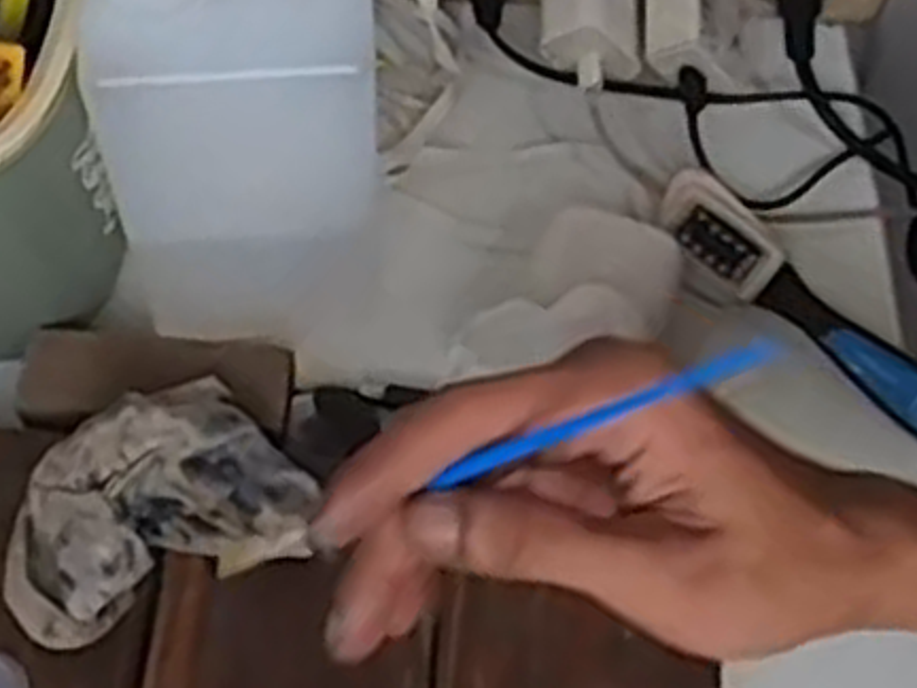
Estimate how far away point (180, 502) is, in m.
0.445
